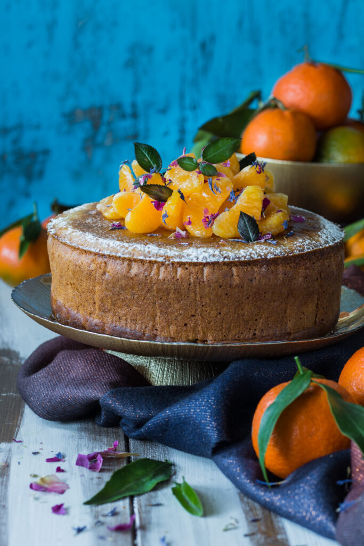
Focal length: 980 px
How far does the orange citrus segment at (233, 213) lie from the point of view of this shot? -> The camera is 28.3 in from the orange citrus segment at (233, 213).
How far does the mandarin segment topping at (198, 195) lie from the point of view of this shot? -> The camera is 28.5 in from the mandarin segment topping at (198, 195).
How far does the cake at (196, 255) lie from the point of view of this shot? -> The camera is 27.6 in from the cake at (196, 255).
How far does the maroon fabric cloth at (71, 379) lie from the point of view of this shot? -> The camera is 28.8 in from the maroon fabric cloth at (71, 379).
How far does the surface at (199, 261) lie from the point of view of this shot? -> The camera is 27.4 in from the surface at (199, 261).
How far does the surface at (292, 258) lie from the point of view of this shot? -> The camera is 28.2 in from the surface at (292, 258).
